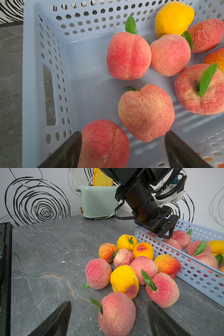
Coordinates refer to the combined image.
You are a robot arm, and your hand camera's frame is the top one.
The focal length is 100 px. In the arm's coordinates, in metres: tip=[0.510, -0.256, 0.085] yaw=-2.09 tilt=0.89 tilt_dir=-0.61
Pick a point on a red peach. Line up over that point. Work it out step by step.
Red peach: pixel (104, 143)
Going straight down, the gripper lands at: (120, 133)
Offset right in the picture ≈ -0.017 m
Offset up in the picture ≈ -0.008 m
Picture right, in the arm's axes = (cos(yaw), sin(yaw)) = (cos(-2.09), sin(-2.09)) = (-0.496, -0.868)
Picture up, in the arm's axes = (-sin(yaw), cos(yaw)) = (0.868, -0.496)
Move = offset right · picture right + offset up · picture up = -0.017 · (-0.496, -0.868) + (-0.008) · (0.868, -0.496) = (0.001, 0.019) m
New position = tip + move = (0.510, -0.256) + (0.001, 0.019) = (0.511, -0.237) m
Length of the move = √(0.001² + 0.019²) = 0.019 m
Lined up before the move (within 0.02 m)? 0.019 < 0.02, so yes
